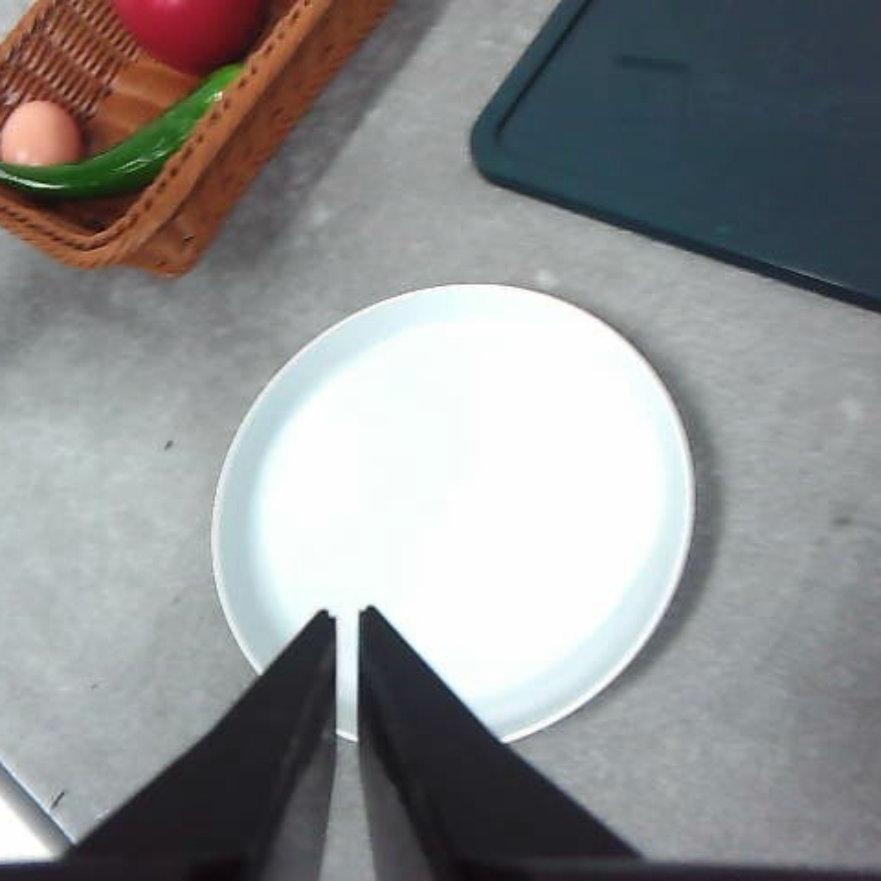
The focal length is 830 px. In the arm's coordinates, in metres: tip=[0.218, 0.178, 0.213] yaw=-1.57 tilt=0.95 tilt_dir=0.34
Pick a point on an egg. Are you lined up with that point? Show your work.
Egg: pixel (39, 133)
Where the gripper would land if lowered vertically: (579, 783)
Offset right in the picture: about -0.234 m
Offset up in the picture: about 0.328 m
Picture right, in the arm's axes = (cos(yaw), sin(yaw)) = (cos(-1.57), sin(-1.57)) = (0.001, -1.000)
Picture up, in the arm's axes = (-sin(yaw), cos(yaw)) = (1.000, 0.001)
Move = offset right * picture right + offset up * picture up = -0.234 * (0.001, -1.000) + 0.328 * (1.000, 0.001) = (0.328, 0.234) m
Target = tip + move = (0.218, 0.178) + (0.328, 0.234) = (0.546, 0.412) m
Length of the move = sqrt(0.328^2 + 0.234^2) = 0.403 m
Lined up (within 0.02 m)? 0.403 >= 0.02, so no
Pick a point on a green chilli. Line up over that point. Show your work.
Green chilli: pixel (118, 162)
Where the gripper would land if lowered vertically: (579, 783)
Offset right in the picture: about -0.186 m
Offset up in the picture: about 0.299 m
Picture right, in the arm's axes = (cos(yaw), sin(yaw)) = (cos(-1.57), sin(-1.57)) = (0.001, -1.000)
Picture up, in the arm's axes = (-sin(yaw), cos(yaw)) = (1.000, 0.001)
Move = offset right * picture right + offset up * picture up = -0.186 * (0.001, -1.000) + 0.299 * (1.000, 0.001) = (0.299, 0.186) m
Target = tip + move = (0.218, 0.178) + (0.299, 0.186) = (0.517, 0.364) m
Length of the move = sqrt(0.299^2 + 0.186^2) = 0.352 m
Lined up before the move (within 0.02 m)? 0.352 >= 0.02, so no
